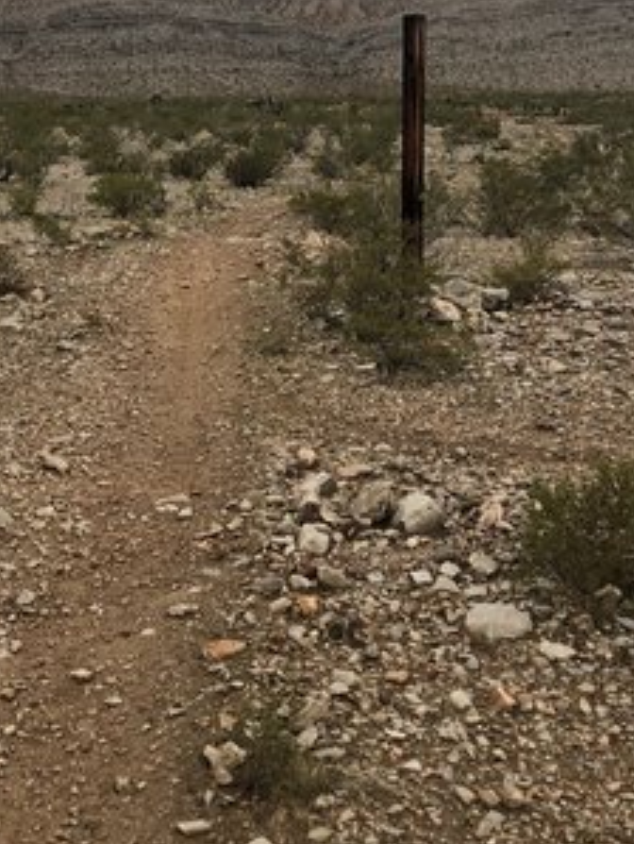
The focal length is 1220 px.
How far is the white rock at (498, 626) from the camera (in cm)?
516.4
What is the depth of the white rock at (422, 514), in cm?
601.6
